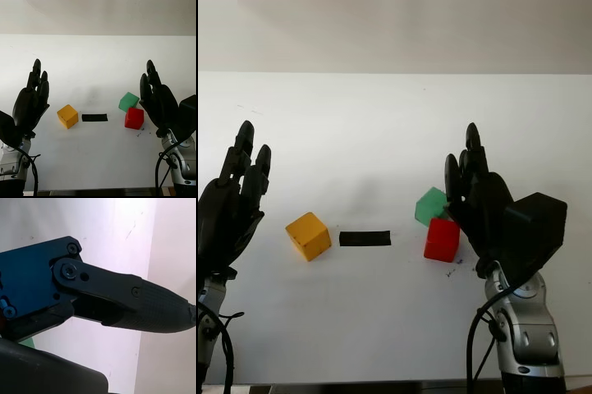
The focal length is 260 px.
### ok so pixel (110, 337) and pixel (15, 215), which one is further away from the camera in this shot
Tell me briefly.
Comparing pixel (15, 215) and pixel (110, 337), the more distant object is pixel (110, 337).

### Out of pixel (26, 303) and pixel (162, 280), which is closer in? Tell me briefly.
Of the two, pixel (26, 303) and pixel (162, 280), the one nearest the camera is pixel (26, 303).

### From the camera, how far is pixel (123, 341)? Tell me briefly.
Pixel (123, 341) lies at roughly 59.7 cm from the camera.

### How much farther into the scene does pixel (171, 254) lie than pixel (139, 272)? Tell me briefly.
With pixel (139, 272) set to zero depth, pixel (171, 254) sits at 16.9 cm.

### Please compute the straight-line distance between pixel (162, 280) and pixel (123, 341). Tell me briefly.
The distance separating pixel (162, 280) and pixel (123, 341) is roughly 35.0 cm.

